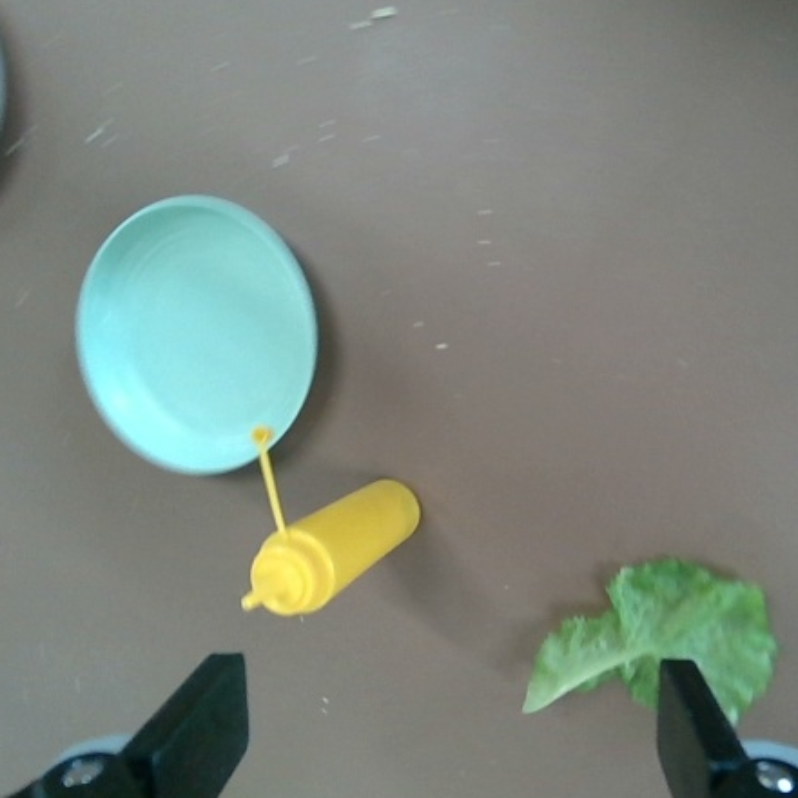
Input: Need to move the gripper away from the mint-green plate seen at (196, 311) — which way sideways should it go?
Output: Right
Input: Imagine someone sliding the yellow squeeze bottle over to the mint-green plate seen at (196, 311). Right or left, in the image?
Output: Left
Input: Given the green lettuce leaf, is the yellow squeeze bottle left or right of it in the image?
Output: Left
